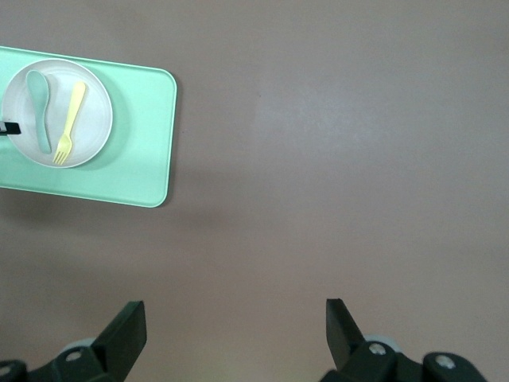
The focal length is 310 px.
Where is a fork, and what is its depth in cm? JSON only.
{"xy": [64, 146], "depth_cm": 59.1}
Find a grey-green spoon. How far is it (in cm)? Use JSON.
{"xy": [37, 87], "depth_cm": 56.4}
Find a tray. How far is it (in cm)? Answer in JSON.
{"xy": [128, 173], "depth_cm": 60.8}
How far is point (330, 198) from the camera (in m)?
0.615
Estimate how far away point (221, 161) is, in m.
0.606
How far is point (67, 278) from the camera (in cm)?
65.0
